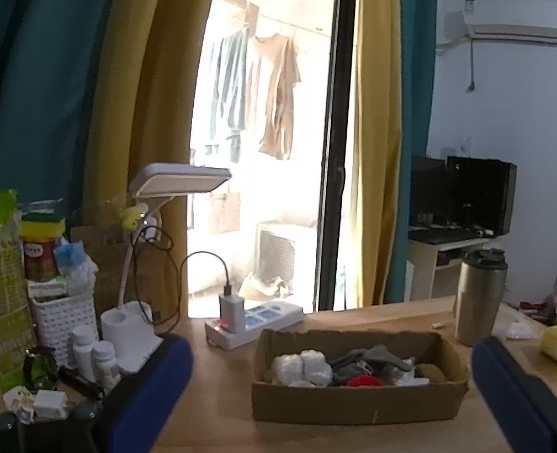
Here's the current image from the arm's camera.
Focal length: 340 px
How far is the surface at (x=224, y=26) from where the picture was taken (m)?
1.616

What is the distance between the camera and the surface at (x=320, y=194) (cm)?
148.8

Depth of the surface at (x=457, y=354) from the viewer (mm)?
374

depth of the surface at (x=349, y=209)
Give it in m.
1.348

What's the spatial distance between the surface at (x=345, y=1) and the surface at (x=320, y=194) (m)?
0.926

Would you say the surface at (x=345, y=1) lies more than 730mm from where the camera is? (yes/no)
yes

